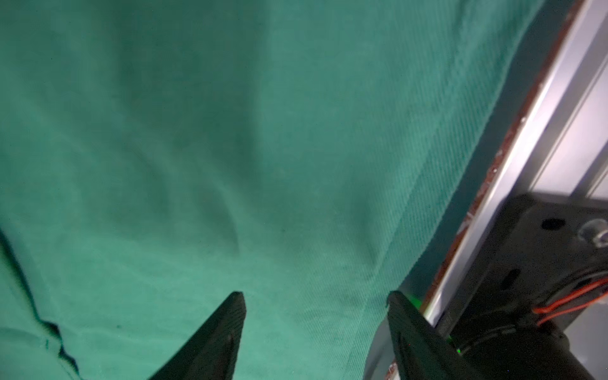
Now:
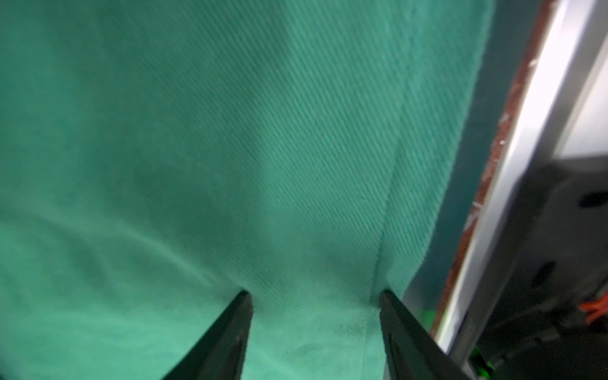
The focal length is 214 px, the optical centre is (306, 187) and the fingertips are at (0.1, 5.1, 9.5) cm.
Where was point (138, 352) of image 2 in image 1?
[162, 294]
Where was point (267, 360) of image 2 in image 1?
[277, 319]
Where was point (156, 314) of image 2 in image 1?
[197, 258]
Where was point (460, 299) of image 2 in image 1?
[444, 294]
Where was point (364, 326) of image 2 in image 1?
[365, 300]
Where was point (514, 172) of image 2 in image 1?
[499, 195]
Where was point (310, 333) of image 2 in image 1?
[319, 300]
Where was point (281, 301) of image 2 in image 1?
[306, 265]
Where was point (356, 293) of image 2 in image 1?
[367, 267]
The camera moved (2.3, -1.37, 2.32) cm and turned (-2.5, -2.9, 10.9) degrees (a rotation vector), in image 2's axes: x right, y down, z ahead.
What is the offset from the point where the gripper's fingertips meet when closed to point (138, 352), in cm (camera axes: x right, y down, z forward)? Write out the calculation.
In image 1: (162, 294)
Lens distortion: small
With the camera's turn undone = (162, 294) rotated by (2.5, 2.9, -10.9) degrees = (201, 303)
Disparity in x = 201 - 138 = 63 px
Pixels from centre = 201 - 306 = -105 px
Depth = (focal length × move right - pixels from centre × move ahead) / disparity = (214 × 2.3 - (-105) × 2.32) / 63 = (492.2 - (-243.6)) / 63 = 735.8 / 63 = 11.7 cm
Right of the camera ≈ -9.2 cm
Down from the camera ≈ 8.5 cm
Offset = (right, down, depth) - fingertips = (-9.2, 8.5, 11.7) - (0.1, 5.1, 9.5) = (-9.3, 3.4, 2.2) cm
Would closing now pinch that exact spot? no
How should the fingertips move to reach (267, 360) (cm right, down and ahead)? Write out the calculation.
In image 1: (277, 319)
Lens distortion: small
With the camera's turn undone = (277, 319) rotated by (2.5, 2.9, -10.9) degrees = (312, 308)
Disparity in y = 308 - 360 = -52 px
Pixels from centre = 308 - 187 = 121 px
Depth = (focal length × move down - pixels from centre × move ahead) / disparity = (214 × (-1.37) - 121 × 2.32) / (-52) = (-293.18 - 280.72) / (-52) = -573.9 / (-52) = 11.0 cm
Right of the camera ≈ -2.0 cm
Down from the camera ≈ 8.3 cm
Offset = (right, down, depth) - fingertips = (-2.0, 8.3, 11.0) - (0.1, 5.1, 9.5) = (-2.1, 3.2, 1.5) cm
Would closing now pinch that exact spot? no
